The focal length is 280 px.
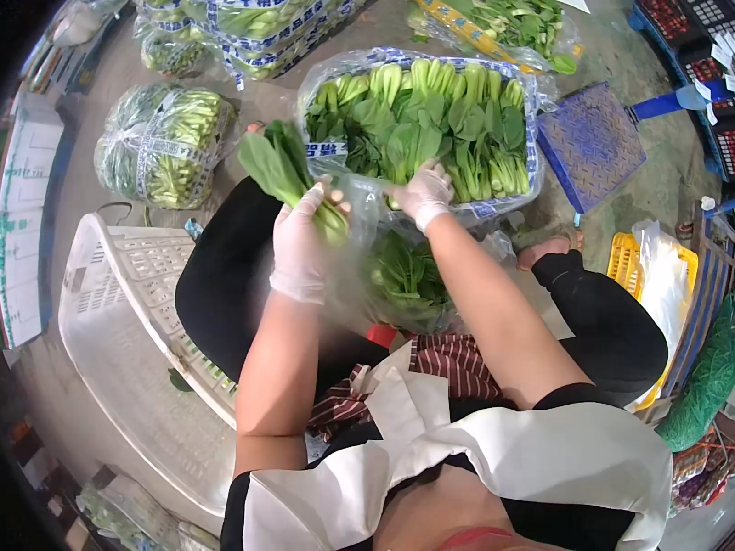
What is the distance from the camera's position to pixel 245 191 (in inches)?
15.44

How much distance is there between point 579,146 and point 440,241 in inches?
21.88

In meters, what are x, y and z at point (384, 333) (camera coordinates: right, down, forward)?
(0.040, 0.143, 0.693)

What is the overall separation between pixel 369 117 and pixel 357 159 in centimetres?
9.2

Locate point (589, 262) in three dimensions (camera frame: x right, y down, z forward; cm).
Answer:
(68.2, -3.7, 67.9)

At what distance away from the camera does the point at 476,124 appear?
487 mm

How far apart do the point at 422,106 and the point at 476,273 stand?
338mm

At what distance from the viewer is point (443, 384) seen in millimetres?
320

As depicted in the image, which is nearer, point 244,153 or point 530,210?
point 244,153

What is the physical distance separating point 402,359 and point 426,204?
244 millimetres

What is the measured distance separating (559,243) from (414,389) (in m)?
0.58

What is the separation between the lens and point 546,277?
57.6 centimetres

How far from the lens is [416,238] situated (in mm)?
537

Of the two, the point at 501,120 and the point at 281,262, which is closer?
the point at 281,262

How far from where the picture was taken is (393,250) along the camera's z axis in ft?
1.69

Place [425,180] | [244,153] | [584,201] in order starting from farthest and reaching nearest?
[584,201] > [425,180] > [244,153]

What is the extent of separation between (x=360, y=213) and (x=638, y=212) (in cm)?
99.2

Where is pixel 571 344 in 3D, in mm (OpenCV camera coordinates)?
(427, 152, 473)

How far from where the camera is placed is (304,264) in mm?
306

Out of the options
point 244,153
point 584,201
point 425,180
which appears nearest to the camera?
point 244,153

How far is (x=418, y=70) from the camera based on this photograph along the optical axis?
43.7 centimetres

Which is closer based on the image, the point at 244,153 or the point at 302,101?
the point at 244,153

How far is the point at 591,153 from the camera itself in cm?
53.8
